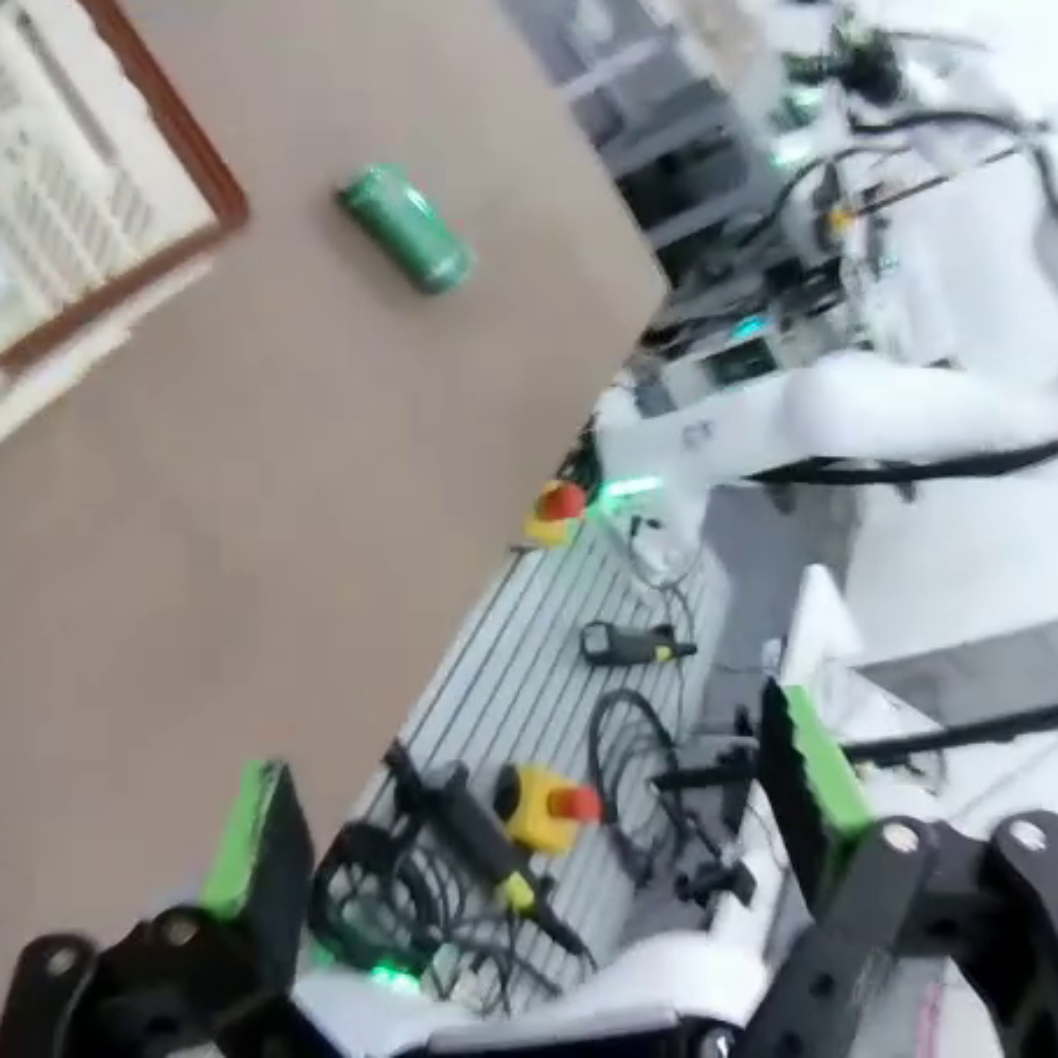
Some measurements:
Please compare the basket at (122, 115) and the loose can at (406, 227) and say which is nearer to the camera. -> The basket.
